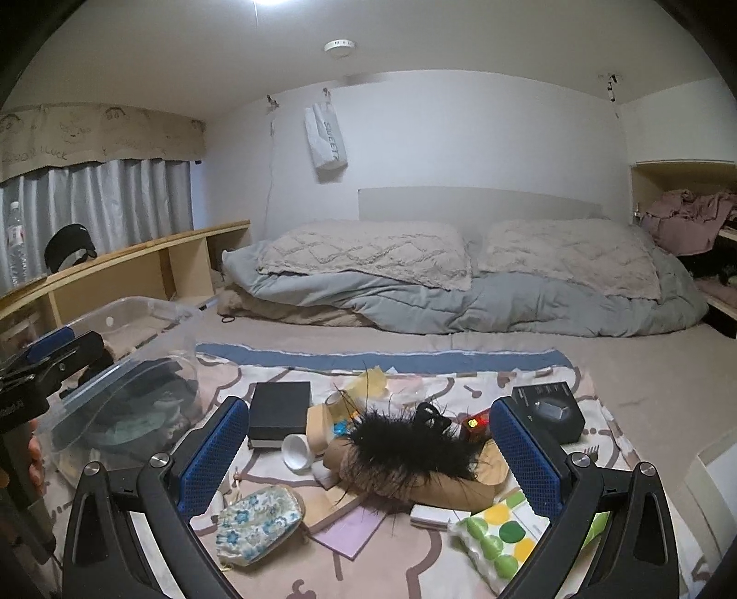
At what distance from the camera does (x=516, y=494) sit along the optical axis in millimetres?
218

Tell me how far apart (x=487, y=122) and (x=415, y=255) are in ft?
2.511

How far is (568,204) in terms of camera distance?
38.70 inches

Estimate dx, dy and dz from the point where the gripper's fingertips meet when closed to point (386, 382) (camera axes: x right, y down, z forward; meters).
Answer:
(0.025, 0.076, 0.352)

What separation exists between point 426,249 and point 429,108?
0.711 m

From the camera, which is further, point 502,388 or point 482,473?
point 502,388

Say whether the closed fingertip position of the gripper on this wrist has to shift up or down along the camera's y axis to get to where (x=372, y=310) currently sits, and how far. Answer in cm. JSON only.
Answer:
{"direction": "up", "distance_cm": 5.4}

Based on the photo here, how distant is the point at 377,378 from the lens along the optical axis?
0.466m

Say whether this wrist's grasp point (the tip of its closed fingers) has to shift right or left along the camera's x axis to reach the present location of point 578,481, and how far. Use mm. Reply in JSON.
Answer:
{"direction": "right", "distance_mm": 55}

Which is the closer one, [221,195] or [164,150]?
[164,150]

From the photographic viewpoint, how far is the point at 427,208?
1.123 m

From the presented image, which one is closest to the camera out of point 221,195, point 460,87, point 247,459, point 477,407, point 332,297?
point 247,459

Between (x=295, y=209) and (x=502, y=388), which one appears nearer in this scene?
(x=502, y=388)

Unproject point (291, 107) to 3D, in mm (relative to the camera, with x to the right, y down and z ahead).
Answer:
(-371, -978, 1024)

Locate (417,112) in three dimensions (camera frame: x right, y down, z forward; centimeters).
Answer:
(19.4, -86.9, 97.1)

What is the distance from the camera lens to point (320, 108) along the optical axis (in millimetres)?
947

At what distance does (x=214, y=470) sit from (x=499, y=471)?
329mm

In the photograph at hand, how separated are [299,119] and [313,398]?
48.00 inches

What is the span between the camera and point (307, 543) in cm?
23.2

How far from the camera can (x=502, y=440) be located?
0.090 meters

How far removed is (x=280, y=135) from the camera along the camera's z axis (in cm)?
108.7

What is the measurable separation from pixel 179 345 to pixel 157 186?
1071 mm

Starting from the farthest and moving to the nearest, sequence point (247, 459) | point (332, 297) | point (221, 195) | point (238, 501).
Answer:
1. point (221, 195)
2. point (332, 297)
3. point (247, 459)
4. point (238, 501)

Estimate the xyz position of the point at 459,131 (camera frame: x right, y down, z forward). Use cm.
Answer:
(37.2, -78.3, 97.6)

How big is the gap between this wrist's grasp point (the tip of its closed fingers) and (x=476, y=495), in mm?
225

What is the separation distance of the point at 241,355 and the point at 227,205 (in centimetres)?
100.7

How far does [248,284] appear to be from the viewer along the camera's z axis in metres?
0.833
